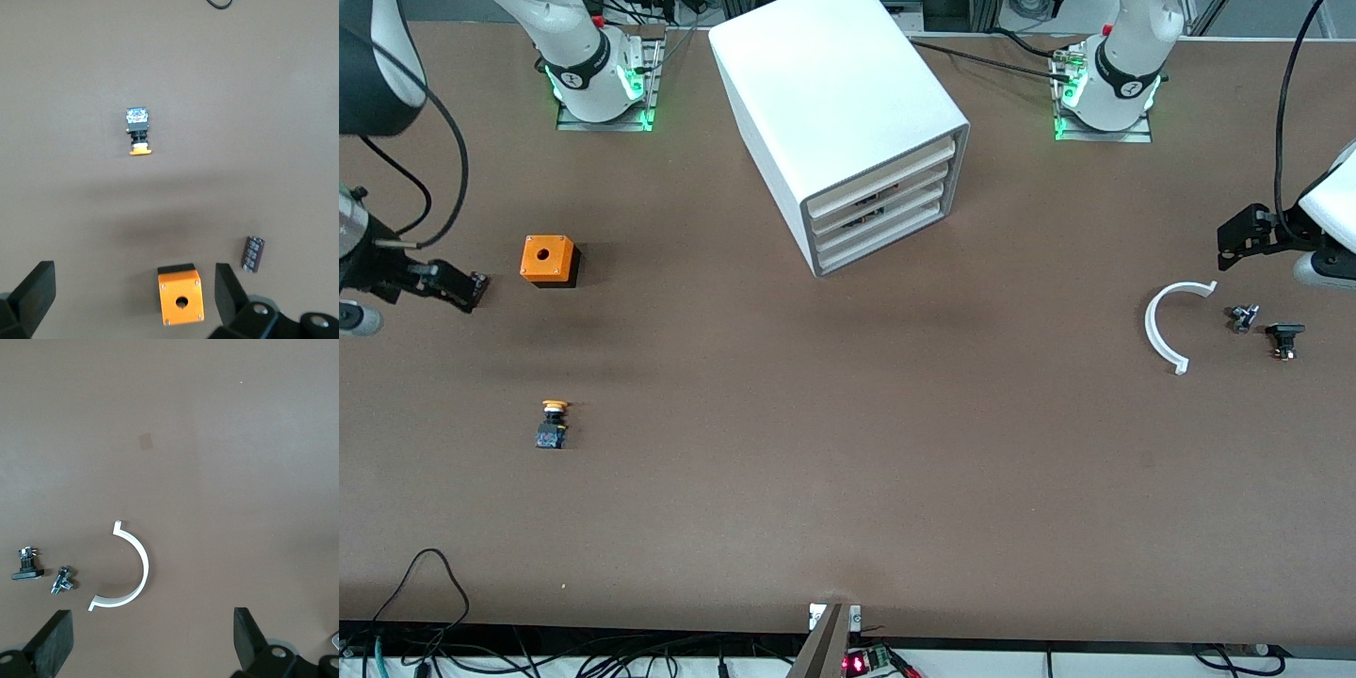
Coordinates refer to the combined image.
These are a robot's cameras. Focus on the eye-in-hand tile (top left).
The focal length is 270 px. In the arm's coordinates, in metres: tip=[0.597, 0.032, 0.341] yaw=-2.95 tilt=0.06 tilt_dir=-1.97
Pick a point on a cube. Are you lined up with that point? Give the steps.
Cube: pixel (180, 295)
Going straight down, the gripper lands at: (141, 190)
Gap right in the image ≈ 0.064 m
Gap up in the image ≈ -0.173 m
Image right, in the arm's axes = (cos(yaw), sin(yaw)) = (cos(-2.95), sin(-2.95)) = (-0.982, -0.190)
Image up, in the arm's axes = (-sin(yaw), cos(yaw)) = (0.190, -0.982)
Move = gap right · image right + gap up · image up = 0.064 · (-0.982, -0.190) + (-0.173) · (0.190, -0.982) = (-0.096, 0.158) m
New position = tip + move = (0.597, 0.032) + (-0.096, 0.158) = (0.501, 0.190) m
Length of the move = √((-0.096)² + 0.158²) = 0.185 m
Lined up (within 0.02 m)? 0.185 ≥ 0.02, so no
